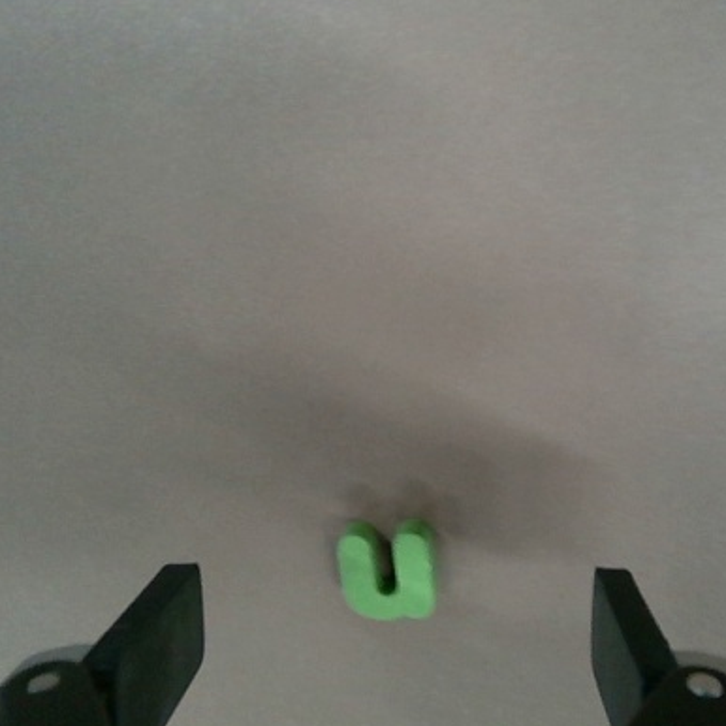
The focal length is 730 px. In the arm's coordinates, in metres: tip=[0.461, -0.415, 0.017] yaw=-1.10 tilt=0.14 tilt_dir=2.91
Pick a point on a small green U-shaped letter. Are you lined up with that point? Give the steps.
Small green U-shaped letter: pixel (388, 583)
Where the gripper would land: (408, 572)
Gap right in the picture ~ -0.005 m
Gap up in the picture ~ -0.006 m
Picture right, in the arm's axes = (cos(yaw), sin(yaw)) = (cos(-1.10), sin(-1.10)) = (0.454, -0.891)
Picture up, in the arm's axes = (-sin(yaw), cos(yaw)) = (0.891, 0.454)
Move = gap right * picture right + gap up * picture up = -0.005 * (0.454, -0.891) + (-0.006) * (0.891, 0.454) = (-0.008, 0.002) m
New position = tip + move = (0.461, -0.415) + (-0.008, 0.002) = (0.453, -0.413) m
Length of the move = sqrt((-0.008)**2 + 0.002**2) = 0.008 m
Lined up (within 0.02 m)? 0.008 < 0.02, so yes
